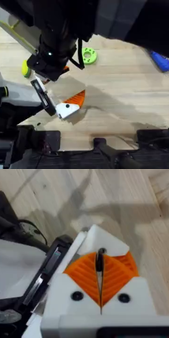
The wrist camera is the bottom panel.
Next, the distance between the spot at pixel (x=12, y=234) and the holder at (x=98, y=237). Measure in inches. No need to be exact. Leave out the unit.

4

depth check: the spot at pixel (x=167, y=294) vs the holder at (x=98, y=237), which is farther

spot at pixel (x=167, y=294)

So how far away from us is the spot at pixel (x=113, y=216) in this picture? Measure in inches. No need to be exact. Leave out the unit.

14

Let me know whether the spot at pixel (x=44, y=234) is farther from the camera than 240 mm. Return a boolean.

True

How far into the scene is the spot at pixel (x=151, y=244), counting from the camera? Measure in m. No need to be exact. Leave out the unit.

0.36

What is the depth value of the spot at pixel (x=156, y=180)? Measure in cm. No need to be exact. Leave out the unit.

33

